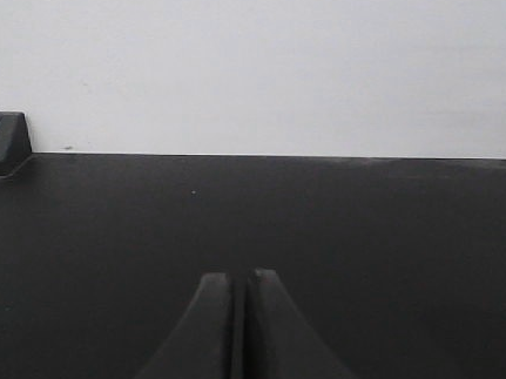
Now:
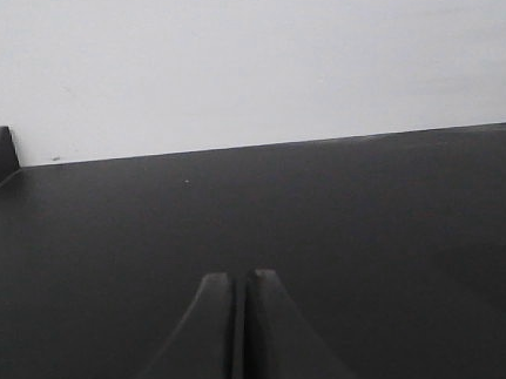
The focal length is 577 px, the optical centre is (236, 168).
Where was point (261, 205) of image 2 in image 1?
[263, 232]
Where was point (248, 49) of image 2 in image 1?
[265, 64]
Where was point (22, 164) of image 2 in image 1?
[35, 150]
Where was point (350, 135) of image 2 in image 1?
[355, 155]
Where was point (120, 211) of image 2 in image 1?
[128, 221]
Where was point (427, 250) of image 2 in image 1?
[415, 307]
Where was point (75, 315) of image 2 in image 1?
[83, 339]
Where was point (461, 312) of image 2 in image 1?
out of view
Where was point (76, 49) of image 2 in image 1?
[97, 47]
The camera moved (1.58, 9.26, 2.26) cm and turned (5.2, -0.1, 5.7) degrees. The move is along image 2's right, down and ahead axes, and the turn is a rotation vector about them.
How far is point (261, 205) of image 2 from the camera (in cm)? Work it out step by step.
Same point in image 1: (263, 232)
Lens distortion: small
Without the rotation = (263, 232) rotated by (-5.2, 0.1, -5.7) degrees = (273, 283)
Disparity in y = 283 - 205 = 78 px
Pixels from centre = 283 - 168 = 115 px
Depth = (focal length * move down - pixels from centre * move ahead) / disparity = (577 * 9.26 - 115 * 2.26) / 78 = (5343.02 - 259.9) / 78 = 5083.12 / 78 = 65.2 cm
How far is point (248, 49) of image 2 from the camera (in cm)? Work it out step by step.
Same point in image 1: (265, 64)
Lens distortion: small
Without the rotation = (265, 64) rotated by (-5.2, 0.1, -5.7) degrees = (258, 115)
Disparity in y = 115 - 49 = 66 px
Pixels from centre = 115 - 168 = -53 px
Depth = (focal length * move down - pixels from centre * move ahead) / disparity = (577 * 9.26 - (-53) * 2.26) / 66 = (5343.02 - (-119.78)) / 66 = 5462.8 / 66 = 82.8 cm
